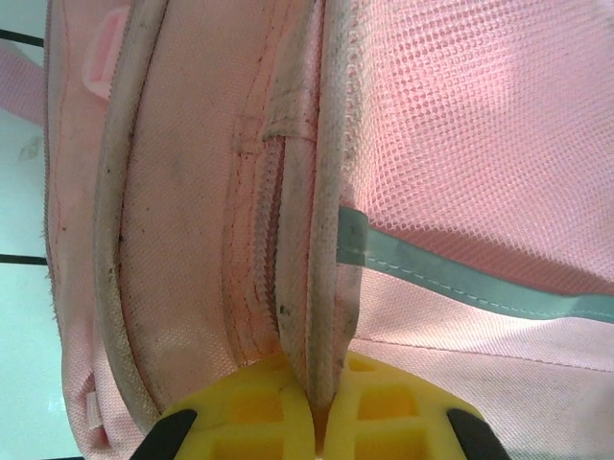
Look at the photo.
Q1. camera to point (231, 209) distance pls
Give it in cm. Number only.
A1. 8.3

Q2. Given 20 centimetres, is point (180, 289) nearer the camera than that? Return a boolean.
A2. True

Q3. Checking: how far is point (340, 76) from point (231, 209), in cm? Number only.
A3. 3.6

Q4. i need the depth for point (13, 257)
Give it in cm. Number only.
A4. 17.6

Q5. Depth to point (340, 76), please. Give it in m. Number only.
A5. 0.066

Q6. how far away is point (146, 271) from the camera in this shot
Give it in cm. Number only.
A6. 8.8

